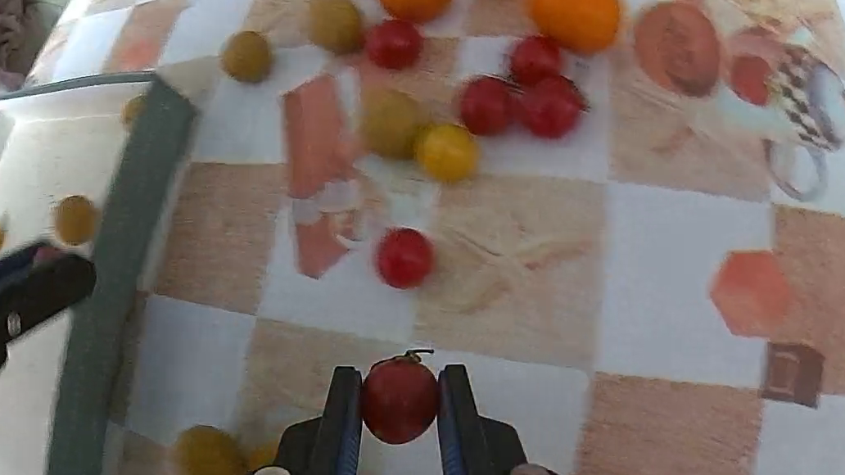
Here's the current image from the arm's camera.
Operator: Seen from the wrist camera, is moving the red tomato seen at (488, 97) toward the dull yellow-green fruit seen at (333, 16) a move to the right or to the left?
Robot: left
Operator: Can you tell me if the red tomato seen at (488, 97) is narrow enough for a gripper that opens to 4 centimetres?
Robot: Yep.
